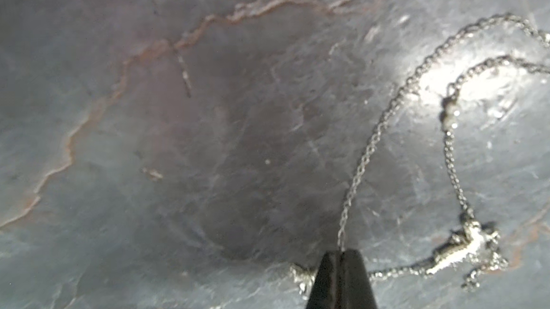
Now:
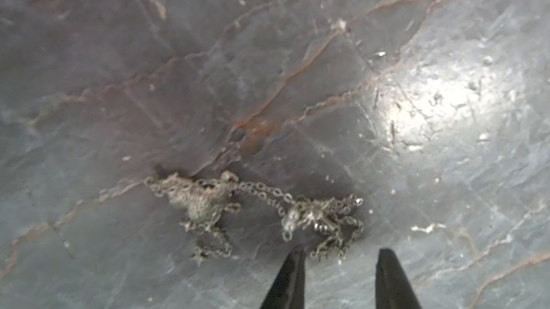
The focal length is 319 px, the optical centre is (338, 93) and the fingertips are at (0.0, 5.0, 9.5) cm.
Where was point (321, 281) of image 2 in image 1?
[465, 165]
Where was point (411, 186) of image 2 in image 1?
out of view
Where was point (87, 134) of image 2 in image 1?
out of view
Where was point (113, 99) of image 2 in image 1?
out of view
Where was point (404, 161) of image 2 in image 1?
out of view
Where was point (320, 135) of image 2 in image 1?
out of view
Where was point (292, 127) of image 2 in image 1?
out of view
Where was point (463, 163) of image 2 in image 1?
out of view
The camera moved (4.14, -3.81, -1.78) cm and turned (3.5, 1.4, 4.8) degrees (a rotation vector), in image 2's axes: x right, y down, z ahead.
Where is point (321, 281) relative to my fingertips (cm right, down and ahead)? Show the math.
Match in image 1: (465, 165)
Lens distortion: small
With the camera's turn undone = (465, 165) rotated by (-3.5, -1.4, -4.8) degrees = (464, 174)
Disparity in x = 464 - 321 = 143 px
Pixels from centre = 464 - 338 = 126 px
Depth = (focal length * move right - pixels from centre * move ahead) / disparity = (319 * 4.14 - 126 * (-1.78)) / 143 = (1320.66 - (-224.28)) / 143 = 1544.94 / 143 = 10.8 cm
Right of the camera ≈ -0.6 cm
Down from the camera ≈ 6.0 cm
Offset = (right, down, depth) - fingertips = (-0.6, 6.0, 10.8) - (0.0, 5.0, 9.5) = (-0.6, 1.0, 1.3) cm
Between the fingers? maybe
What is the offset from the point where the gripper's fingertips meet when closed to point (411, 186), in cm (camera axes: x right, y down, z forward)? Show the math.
Match in image 1: out of view, so can't triangulate
Depth by eye ≈ 10.3 cm
Right of the camera ≈ 2.4 cm
Down from the camera ≈ 2.8 cm
Offset = (right, down, depth) - fingertips = (2.4, 2.8, 10.3) - (0.0, 5.0, 9.5) = (2.4, -2.2, 0.8) cm
Between the fingers? no
